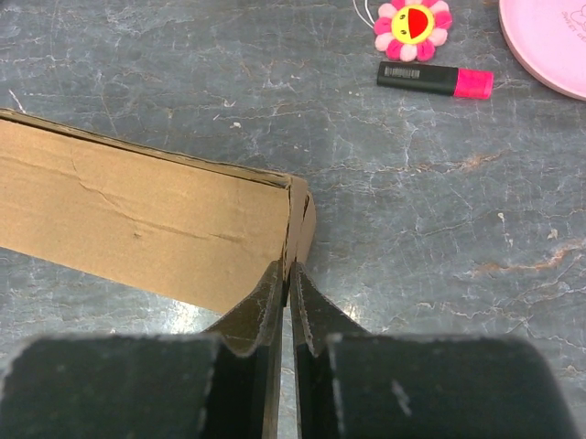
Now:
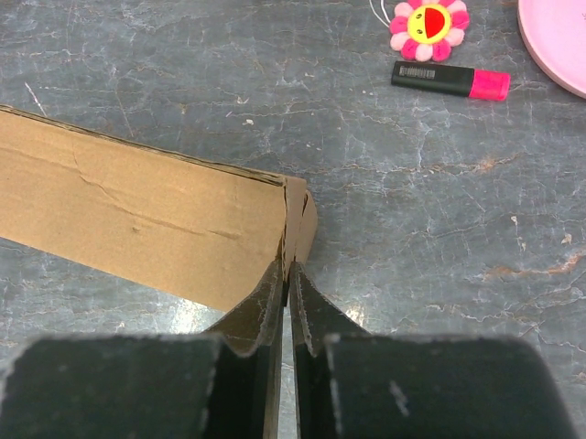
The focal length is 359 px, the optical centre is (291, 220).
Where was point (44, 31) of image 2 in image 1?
[27, 37]
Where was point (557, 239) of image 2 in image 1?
[543, 234]
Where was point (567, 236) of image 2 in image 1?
[553, 231]
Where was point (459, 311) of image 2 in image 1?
[449, 308]
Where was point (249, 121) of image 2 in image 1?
[236, 124]
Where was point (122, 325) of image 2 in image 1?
[113, 331]
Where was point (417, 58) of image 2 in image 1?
[402, 59]
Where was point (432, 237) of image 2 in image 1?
[421, 235]
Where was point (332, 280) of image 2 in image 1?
[323, 280]
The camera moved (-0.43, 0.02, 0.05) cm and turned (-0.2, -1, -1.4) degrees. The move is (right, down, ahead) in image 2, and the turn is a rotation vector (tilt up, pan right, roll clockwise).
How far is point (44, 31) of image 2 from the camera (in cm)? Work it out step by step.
Same point in image 1: (27, 37)
Lens distortion: small
With the camera's turn undone = (27, 37) rotated by (0.2, 1, 1.4) degrees = (41, 31)
Disparity in x = 41 − 44 = -3 px, too small to triangulate
Estimated depth ≈ 39.2 cm
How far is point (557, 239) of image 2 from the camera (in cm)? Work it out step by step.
Same point in image 1: (543, 234)
Lens distortion: small
With the camera's turn undone = (543, 234) rotated by (0.2, 1, 1.4) degrees = (552, 239)
Disparity in x = 552 − 557 = -5 px, too small to triangulate
Estimated depth ≈ 31.9 cm
